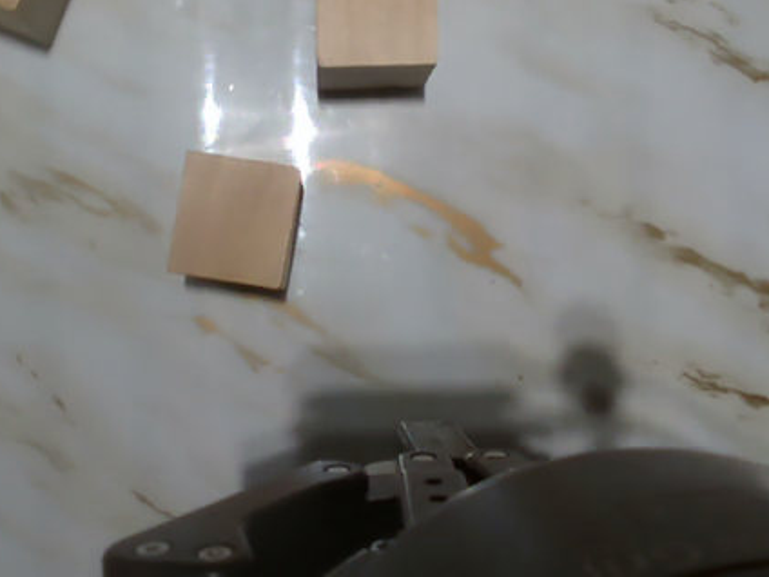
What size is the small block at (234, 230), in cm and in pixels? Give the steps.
Real span ~ 5.0 cm
Edges: (226, 282), (246, 160)
Span in the image = sqrt((246 - 226)**2 + (282 - 160)**2) = 124 px
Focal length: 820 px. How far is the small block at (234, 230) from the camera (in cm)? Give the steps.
Depth = focal length * real span / span in the image = 820 * 5.0 / 124 = 33.1 cm
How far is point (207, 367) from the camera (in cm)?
37.8
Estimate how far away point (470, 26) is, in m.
0.38
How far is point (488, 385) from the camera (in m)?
0.38
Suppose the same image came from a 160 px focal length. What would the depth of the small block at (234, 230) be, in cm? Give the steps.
Depth = focal length * real span / span in the image = 160 * 5.0 / 124 = 6.5 cm
